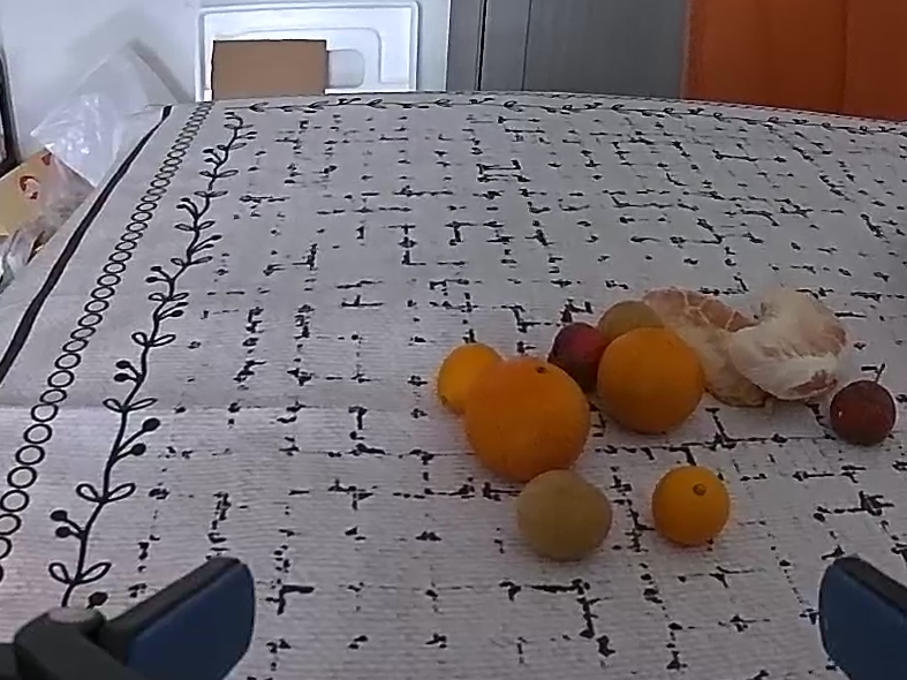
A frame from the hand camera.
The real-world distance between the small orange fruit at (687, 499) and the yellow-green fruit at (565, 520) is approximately 4 cm.
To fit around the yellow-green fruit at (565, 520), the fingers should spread 3 cm.
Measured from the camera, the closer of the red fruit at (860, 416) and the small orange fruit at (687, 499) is the small orange fruit.
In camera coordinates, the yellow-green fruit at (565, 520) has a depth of 25 cm.
